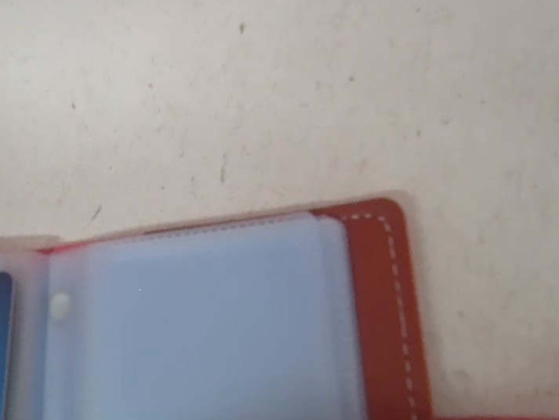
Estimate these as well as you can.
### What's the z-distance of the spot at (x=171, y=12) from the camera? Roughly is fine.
0.15 metres

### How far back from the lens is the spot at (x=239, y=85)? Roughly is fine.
0.14 metres

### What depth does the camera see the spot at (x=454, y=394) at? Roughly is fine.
0.11 metres

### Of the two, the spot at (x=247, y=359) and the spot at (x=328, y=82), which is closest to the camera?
the spot at (x=247, y=359)

